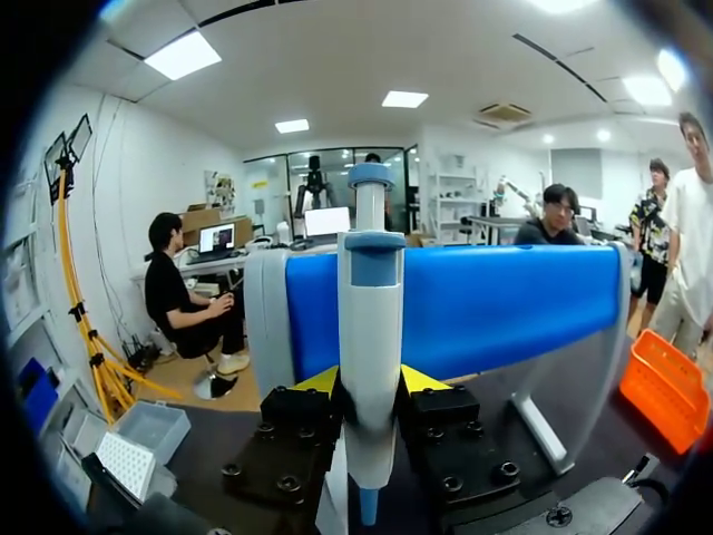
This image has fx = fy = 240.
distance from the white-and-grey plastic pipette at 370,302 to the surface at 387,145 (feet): 19.6
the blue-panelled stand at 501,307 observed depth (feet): 0.4
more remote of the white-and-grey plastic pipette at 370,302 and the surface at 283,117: surface at 283,117
